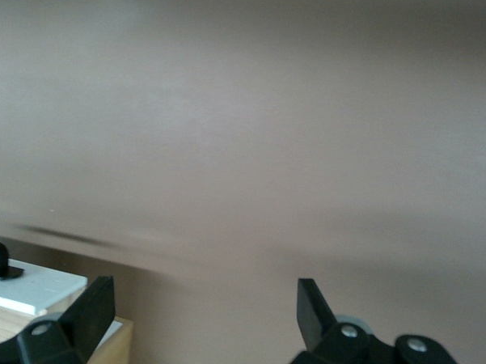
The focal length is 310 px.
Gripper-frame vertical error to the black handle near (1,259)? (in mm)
61 down
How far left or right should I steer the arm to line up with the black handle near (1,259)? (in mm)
246 to the left
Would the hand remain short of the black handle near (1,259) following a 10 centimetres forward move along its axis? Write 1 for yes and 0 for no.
1
